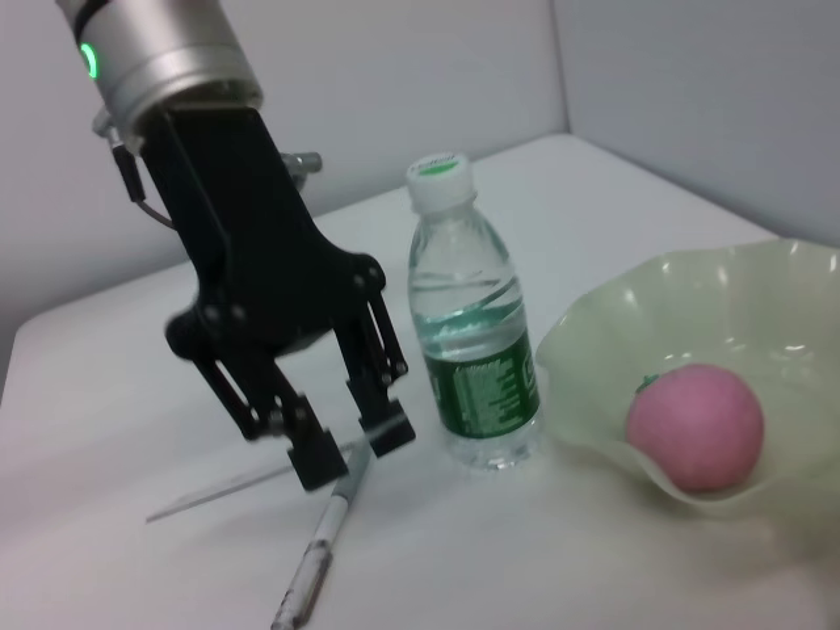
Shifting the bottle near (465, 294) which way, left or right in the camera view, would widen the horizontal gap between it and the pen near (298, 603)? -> right
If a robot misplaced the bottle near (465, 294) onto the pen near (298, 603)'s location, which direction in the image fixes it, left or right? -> right
